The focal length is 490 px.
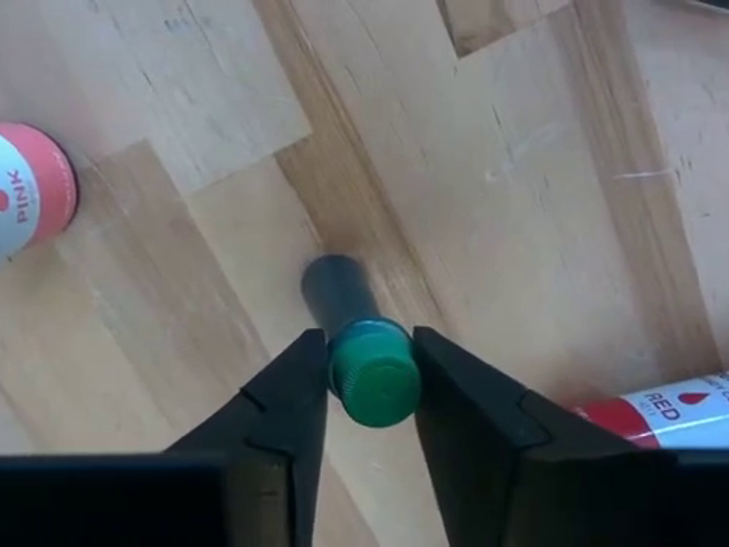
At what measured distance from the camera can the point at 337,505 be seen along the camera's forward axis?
177 millimetres

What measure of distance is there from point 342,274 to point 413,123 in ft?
0.154

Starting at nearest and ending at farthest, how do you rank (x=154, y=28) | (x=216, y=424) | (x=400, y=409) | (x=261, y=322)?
(x=216, y=424) < (x=400, y=409) < (x=154, y=28) < (x=261, y=322)

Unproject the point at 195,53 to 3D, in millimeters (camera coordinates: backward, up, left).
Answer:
(-132, 60, 46)

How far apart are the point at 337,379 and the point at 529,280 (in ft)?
0.278

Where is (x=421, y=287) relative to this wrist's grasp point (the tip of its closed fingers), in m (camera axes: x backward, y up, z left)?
(-0.045, 0.014, -0.014)

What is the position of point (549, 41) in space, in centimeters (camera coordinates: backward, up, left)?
(-13.6, 6.2, -4.9)

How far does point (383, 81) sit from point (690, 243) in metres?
0.104

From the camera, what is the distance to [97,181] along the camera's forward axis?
14.0 centimetres

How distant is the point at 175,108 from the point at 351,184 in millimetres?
54

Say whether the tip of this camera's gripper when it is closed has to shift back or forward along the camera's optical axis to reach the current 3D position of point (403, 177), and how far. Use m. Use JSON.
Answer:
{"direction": "forward", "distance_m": 0.035}

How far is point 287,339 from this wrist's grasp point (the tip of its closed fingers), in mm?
55

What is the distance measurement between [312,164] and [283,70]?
0.027 meters

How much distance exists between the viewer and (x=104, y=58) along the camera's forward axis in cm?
13.1

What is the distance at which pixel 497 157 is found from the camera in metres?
0.144

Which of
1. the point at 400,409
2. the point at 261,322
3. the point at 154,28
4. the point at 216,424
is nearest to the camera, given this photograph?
the point at 216,424

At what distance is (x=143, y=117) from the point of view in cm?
13.6

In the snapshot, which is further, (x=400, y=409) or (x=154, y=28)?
(x=154, y=28)

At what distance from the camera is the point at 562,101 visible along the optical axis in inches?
5.52

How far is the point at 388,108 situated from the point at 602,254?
7.8 cm

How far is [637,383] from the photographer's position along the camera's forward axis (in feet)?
0.548

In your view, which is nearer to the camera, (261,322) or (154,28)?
(154,28)

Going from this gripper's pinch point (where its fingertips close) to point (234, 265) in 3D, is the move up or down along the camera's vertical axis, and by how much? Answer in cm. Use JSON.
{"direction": "up", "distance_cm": 2.1}

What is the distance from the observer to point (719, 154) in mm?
147

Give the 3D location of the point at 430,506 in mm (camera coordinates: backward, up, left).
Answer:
(-178, -84, -23)

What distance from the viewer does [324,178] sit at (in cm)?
14.3

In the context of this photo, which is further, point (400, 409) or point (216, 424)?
point (400, 409)
